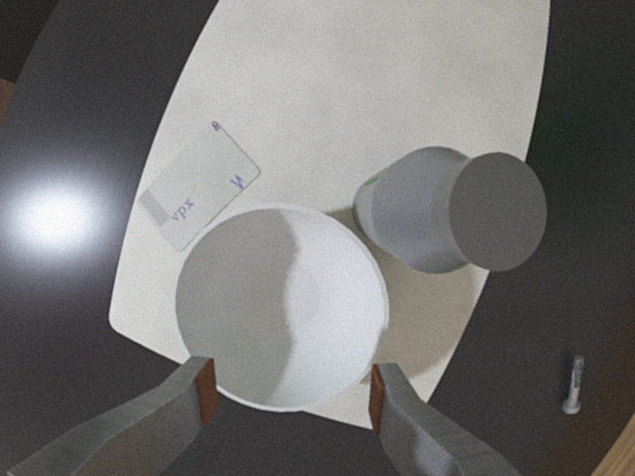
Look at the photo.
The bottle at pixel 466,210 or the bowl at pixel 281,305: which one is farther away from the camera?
the bowl
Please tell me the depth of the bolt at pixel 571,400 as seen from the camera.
8.7 inches
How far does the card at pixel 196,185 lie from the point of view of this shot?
8.7 inches
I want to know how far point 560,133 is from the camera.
8.4 inches
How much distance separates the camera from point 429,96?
8.4 inches
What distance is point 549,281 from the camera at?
8.8 inches
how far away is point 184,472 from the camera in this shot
9.7 inches
